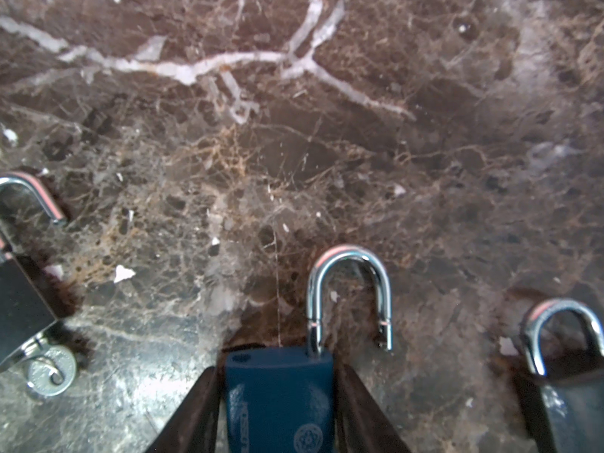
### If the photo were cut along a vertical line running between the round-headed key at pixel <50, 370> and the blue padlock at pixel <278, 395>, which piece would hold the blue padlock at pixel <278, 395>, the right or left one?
Right

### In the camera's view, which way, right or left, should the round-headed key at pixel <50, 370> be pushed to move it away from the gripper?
Left

